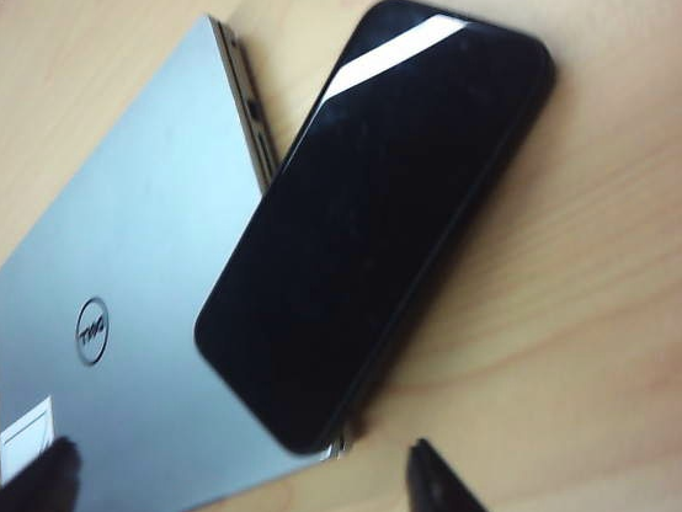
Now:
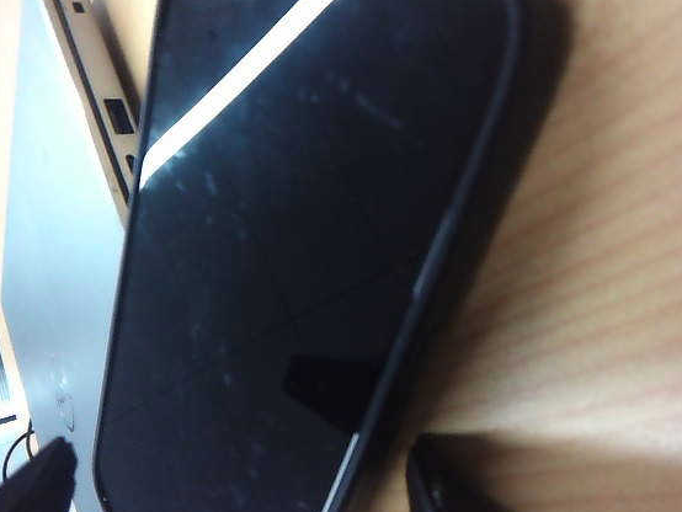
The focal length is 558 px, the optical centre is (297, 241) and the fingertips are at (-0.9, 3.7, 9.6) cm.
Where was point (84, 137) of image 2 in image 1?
[235, 116]
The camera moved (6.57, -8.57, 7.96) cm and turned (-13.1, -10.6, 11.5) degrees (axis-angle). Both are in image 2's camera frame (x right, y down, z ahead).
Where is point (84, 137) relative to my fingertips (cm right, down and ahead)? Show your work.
Same point in image 1: (235, 116)
Lens distortion: small
With the camera's turn undone = (235, 116) rotated by (13.1, 10.6, -11.5) degrees = (299, -20)
Shift in x = 299 − 84 = 215 px
Pixels from centre = 299 − 297 = 2 px
Depth = (focal length × move right − pixels from centre × move ahead) / shift = (558 × 6.57 − 2 × 7.96) / 215 = (3666.06 − 15.92) / 215 = 3650.14 / 215 = 17.0 cm
Right of the camera = (x − centre x) × depth / focal length = (84 − 297) × 17.0 / 558 = -6.5 cm
Down from the camera = (y − centre y) × depth / focal length = (137 − 241) × 17.0 / 558 = -3.2 cm
From the fingertips = (right, down, depth) − fingertips = (-6.5, -3.2, 17.0) − (-0.9, 3.7, 9.6) = (-5.6, -6.9, 7.4) cm
Would closing now pinch that exact spot? no
